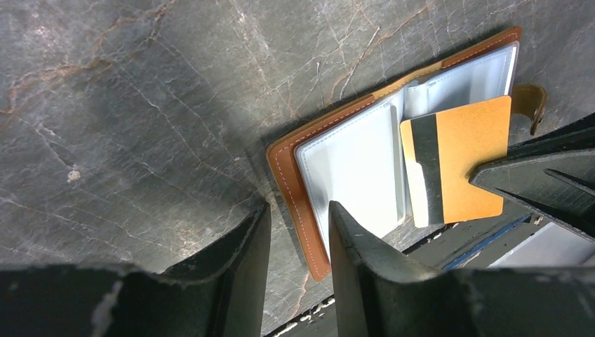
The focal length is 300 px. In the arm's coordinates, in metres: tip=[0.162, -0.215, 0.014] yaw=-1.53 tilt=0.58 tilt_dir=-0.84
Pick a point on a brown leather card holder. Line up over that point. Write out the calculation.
Brown leather card holder: at (284, 172)
Spot straight below the gripper: (295, 203)
Gap right in the picture ~ -0.004 m
Gap up in the picture ~ 0.019 m
Picture right, in the arm's axes = (cos(yaw), sin(yaw)) = (cos(-1.53), sin(-1.53)) = (0.041, -0.999)
Picture up, in the arm's axes = (-sin(yaw), cos(yaw)) = (0.999, 0.041)
Move = gap right * picture right + gap up * picture up = -0.004 * (0.041, -0.999) + 0.019 * (0.999, 0.041) = (0.019, 0.005) m
Goal = tip + move = (0.162, -0.215) + (0.019, 0.005) = (0.181, -0.210) m
Distance to move = sqrt(0.019**2 + 0.005**2) = 0.01965 m
Lined up before the move (within 0.02 m)? 0.01965 < 0.02, so yes
